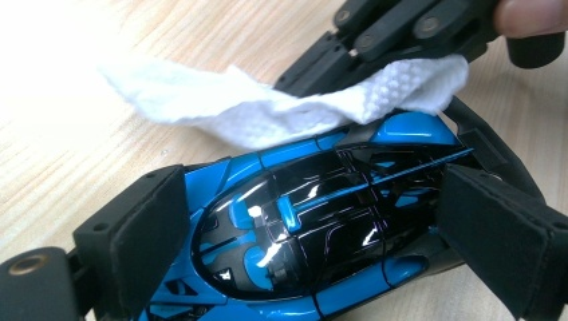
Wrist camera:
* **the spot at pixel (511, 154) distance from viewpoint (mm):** 108
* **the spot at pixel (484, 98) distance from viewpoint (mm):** 169
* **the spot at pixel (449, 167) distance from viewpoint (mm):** 80
